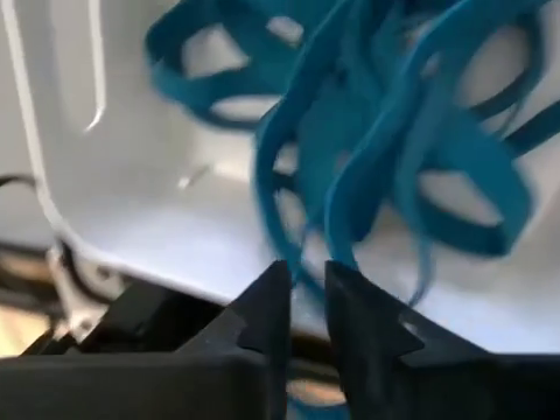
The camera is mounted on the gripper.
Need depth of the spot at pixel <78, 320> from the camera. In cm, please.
About 25.0 centimetres.
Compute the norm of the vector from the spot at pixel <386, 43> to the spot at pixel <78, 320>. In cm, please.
Around 24.8 centimetres.
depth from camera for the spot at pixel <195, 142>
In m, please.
The spot at pixel <195, 142> sits about 0.194 metres away.
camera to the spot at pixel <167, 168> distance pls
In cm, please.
The depth is 20.5 centimetres.
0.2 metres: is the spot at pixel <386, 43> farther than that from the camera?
no
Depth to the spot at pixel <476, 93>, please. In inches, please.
Looks like 5.8 inches.
